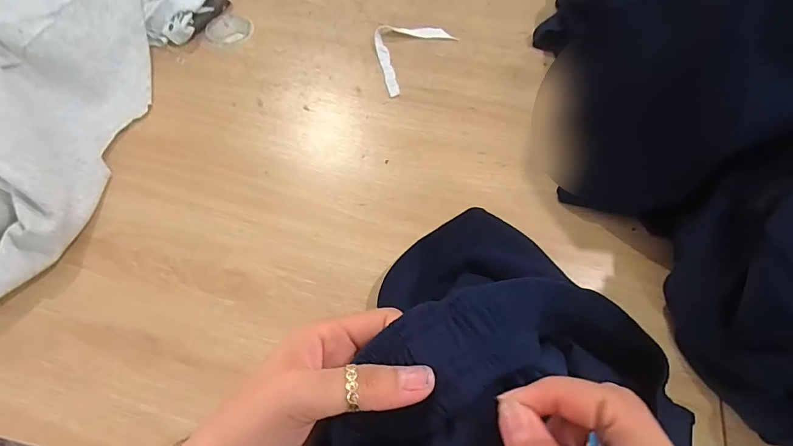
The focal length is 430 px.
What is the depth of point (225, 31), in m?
0.566
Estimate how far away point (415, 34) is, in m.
0.557
